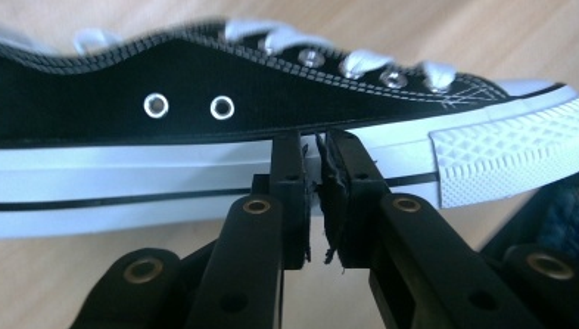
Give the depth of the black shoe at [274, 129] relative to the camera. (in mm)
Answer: 127 millimetres
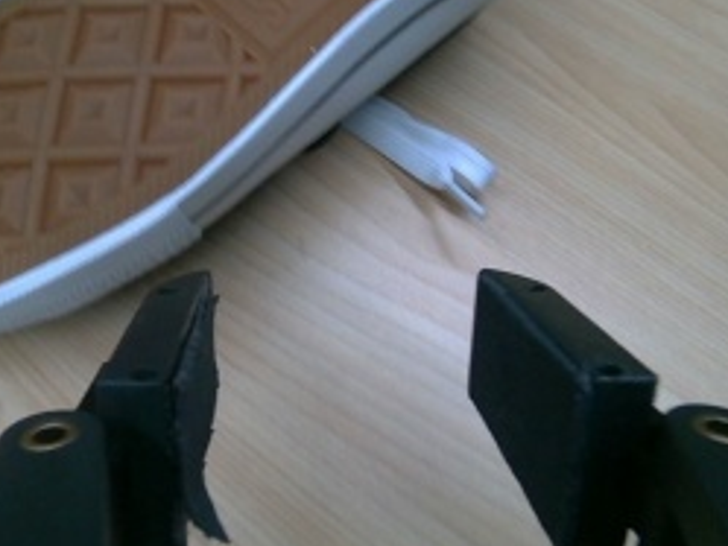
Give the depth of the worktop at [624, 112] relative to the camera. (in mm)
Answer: 255 millimetres
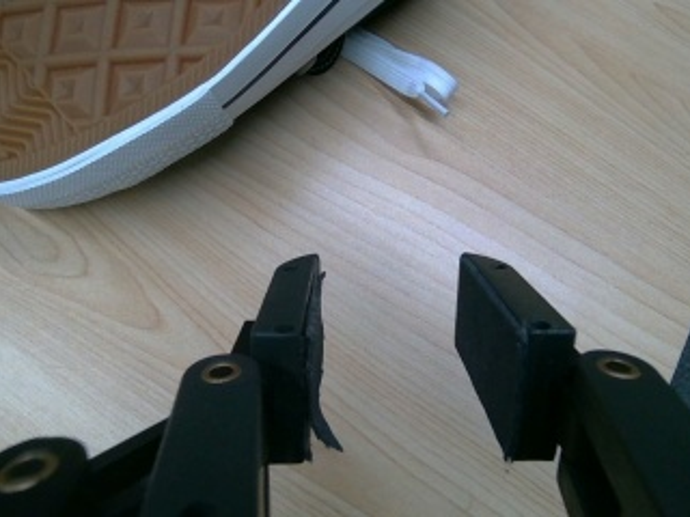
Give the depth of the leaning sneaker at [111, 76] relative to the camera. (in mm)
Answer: 154 millimetres
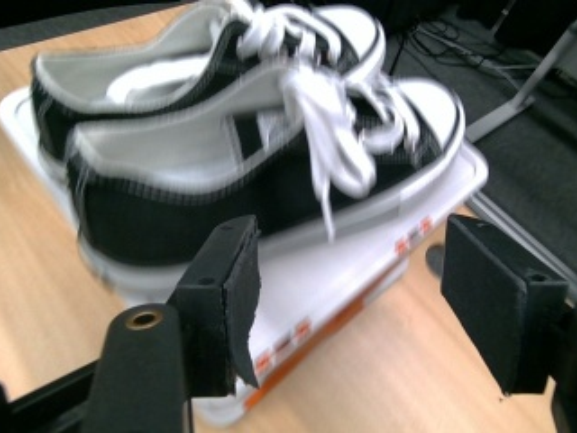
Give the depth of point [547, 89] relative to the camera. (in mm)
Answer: 1755 millimetres
